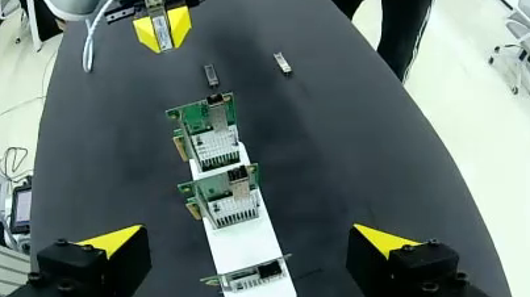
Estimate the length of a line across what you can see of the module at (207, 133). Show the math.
True size ≈ 6.5 cm
Endpoints: (175, 142), (235, 126)
Apparent size = √((235 − 175)² + (142 − 126)²) = 62 px
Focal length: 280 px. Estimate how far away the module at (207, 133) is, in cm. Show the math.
Distance = focal length × true size / apparent size = 280 × 6.5 / 62 = 29.4 cm
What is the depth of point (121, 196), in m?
0.353
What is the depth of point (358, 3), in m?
1.044
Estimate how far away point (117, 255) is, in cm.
7.6
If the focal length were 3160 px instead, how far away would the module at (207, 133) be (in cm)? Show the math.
Distance = focal length × true size / apparent size = 3160 × 6.5 / 62 = 331.3 cm
